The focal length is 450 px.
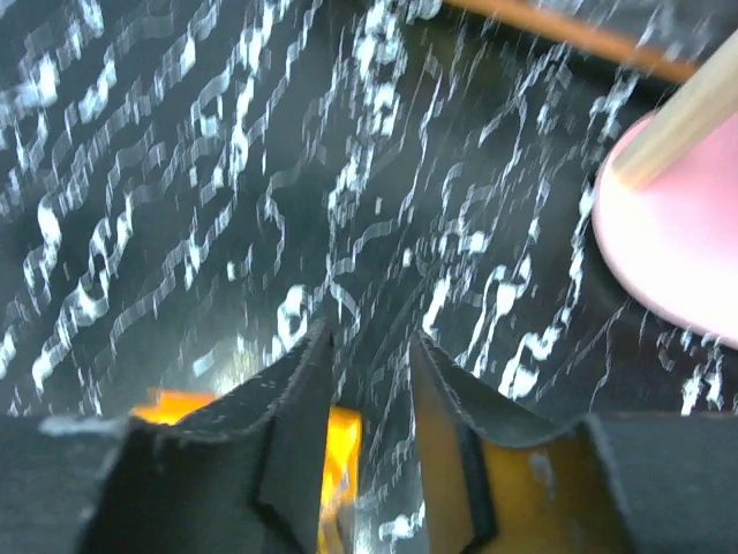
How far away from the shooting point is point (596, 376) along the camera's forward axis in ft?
1.06

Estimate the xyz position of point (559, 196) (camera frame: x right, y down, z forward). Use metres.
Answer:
(0.149, -0.068, 0.361)

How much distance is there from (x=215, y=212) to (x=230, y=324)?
0.09 meters

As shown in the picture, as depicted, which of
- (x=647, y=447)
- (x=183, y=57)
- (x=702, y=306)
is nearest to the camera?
(x=647, y=447)

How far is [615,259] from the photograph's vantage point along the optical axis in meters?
0.32

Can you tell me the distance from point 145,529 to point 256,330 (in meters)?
0.31

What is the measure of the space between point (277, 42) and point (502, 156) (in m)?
0.23

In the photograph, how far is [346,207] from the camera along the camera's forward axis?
14.30 inches

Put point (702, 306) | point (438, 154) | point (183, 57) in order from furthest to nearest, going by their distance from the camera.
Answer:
point (183, 57), point (438, 154), point (702, 306)

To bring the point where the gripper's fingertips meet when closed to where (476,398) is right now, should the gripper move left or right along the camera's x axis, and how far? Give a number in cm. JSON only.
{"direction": "right", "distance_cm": 2.2}

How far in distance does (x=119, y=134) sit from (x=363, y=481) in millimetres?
349

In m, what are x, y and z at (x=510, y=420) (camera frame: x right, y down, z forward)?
(0.023, 0.023, 0.075)

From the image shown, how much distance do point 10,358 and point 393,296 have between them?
0.961 feet

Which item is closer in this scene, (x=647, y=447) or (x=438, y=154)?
(x=647, y=447)

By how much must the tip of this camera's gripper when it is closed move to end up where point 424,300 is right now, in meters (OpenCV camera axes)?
(0.040, -0.005, 0.192)

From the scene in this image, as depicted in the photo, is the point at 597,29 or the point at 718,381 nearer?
the point at 718,381

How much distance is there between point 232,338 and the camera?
0.34 m

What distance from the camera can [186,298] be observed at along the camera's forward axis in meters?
0.35

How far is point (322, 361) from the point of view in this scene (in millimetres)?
119

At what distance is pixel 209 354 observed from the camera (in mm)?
334

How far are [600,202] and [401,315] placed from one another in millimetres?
168

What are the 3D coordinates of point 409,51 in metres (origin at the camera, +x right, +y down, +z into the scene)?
(0.032, -0.207, 0.403)

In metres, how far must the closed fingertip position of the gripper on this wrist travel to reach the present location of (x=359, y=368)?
0.18

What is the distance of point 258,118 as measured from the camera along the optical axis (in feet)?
1.27

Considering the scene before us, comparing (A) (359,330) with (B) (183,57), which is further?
(B) (183,57)

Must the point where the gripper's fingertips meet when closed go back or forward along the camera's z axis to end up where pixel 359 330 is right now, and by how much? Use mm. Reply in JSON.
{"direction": "forward", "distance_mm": 187}

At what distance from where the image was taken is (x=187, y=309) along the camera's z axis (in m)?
0.34
